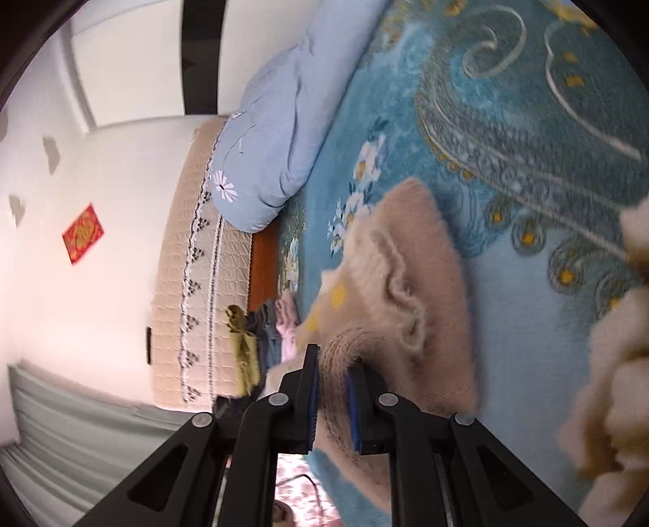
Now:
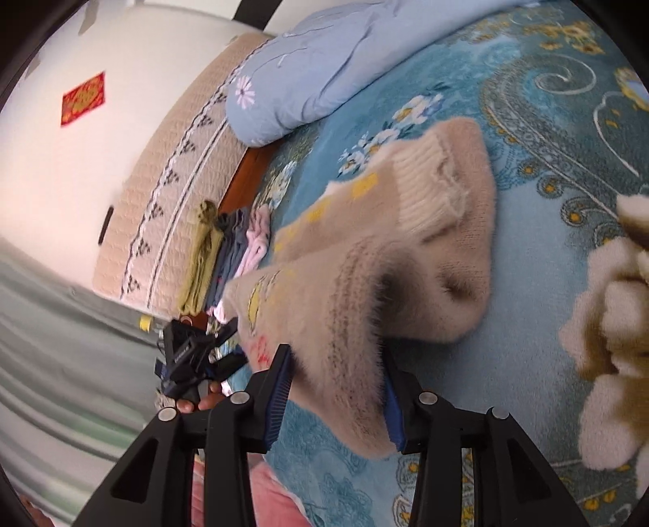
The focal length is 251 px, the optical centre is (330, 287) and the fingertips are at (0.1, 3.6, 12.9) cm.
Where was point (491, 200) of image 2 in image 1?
[458, 291]
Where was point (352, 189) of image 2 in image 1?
[331, 297]
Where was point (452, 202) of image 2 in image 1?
[406, 336]
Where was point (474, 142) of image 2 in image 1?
[420, 217]
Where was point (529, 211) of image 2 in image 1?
[510, 282]
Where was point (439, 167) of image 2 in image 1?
[386, 286]
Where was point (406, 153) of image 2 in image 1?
[357, 261]
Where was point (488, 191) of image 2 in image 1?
[453, 282]
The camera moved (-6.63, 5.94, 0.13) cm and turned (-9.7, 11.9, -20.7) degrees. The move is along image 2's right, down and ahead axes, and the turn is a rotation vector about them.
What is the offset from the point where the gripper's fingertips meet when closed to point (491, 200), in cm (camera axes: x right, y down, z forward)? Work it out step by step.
Same point in image 1: (458, 291)
Lens distortion: too large to triangulate
Depth by eye ≈ 13.8 cm
Right of the camera ≈ 11.0 cm
Down from the camera ≈ -5.9 cm
Offset = (right, down, depth) − fingertips = (11.0, -5.9, 13.8) − (0.1, 3.6, 12.9) = (10.9, -9.5, 0.9) cm
Between the fingers? no
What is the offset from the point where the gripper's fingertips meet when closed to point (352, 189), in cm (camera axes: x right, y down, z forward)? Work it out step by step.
Same point in image 1: (331, 297)
Lens distortion: small
With the camera's turn undone = (331, 297) rotated by (9.7, -11.9, 20.7) degrees = (283, 245)
Shift in x = 283 − 352 = -69 px
Pixels from centre = 283 − 330 = -47 px
Depth = (focal length × move right − pixels from centre × move ahead) ÷ shift = (251 × (-6.63) − (-47) × 0.13) ÷ (-69) = (-1664.13 − (-6.11)) ÷ (-69) = -1658.02 ÷ (-69) = 24.0 cm
Right of the camera ≈ 2.2 cm
Down from the camera ≈ -10.0 cm
Offset = (right, down, depth) − fingertips = (2.2, -10.0, 24.0) − (0.1, 3.6, 12.9) = (2.1, -13.6, 11.1) cm
Between the fingers? no
